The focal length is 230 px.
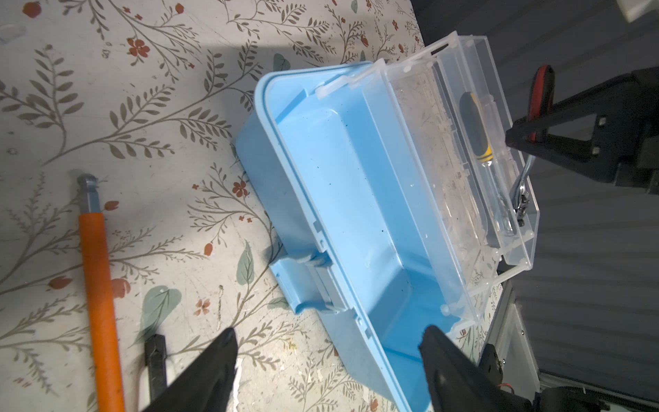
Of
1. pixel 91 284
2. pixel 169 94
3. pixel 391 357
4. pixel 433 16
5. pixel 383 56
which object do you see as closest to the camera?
pixel 91 284

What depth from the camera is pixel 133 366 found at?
13.9 centimetres

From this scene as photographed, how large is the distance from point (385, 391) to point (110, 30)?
1.025ft

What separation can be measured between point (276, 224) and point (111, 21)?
0.564ft

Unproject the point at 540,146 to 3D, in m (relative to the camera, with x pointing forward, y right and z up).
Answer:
(0.216, 0.197, 0.052)

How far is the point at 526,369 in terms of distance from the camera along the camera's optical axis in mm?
555

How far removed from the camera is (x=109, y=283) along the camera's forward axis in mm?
132

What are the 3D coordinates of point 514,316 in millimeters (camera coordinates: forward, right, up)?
(559, 446, -248)

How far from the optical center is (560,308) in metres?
0.53

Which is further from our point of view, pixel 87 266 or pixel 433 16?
pixel 433 16

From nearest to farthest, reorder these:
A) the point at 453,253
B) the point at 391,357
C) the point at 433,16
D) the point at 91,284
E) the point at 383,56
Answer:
the point at 91,284, the point at 453,253, the point at 391,357, the point at 383,56, the point at 433,16

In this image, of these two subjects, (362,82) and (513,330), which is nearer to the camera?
(362,82)

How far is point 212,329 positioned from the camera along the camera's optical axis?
16.7 centimetres

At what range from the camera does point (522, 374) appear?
0.53 m

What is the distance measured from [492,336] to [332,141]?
49.5cm

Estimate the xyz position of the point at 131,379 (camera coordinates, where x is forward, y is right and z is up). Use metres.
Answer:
(0.138, -0.117, -0.096)

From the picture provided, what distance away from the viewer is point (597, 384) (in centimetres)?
53.4

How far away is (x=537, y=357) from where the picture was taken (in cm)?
60.7

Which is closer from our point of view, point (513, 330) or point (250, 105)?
point (250, 105)

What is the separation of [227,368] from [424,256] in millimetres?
254

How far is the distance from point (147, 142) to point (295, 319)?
172 millimetres

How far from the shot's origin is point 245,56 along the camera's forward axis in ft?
0.71

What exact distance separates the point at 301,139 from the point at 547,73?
23.0 centimetres
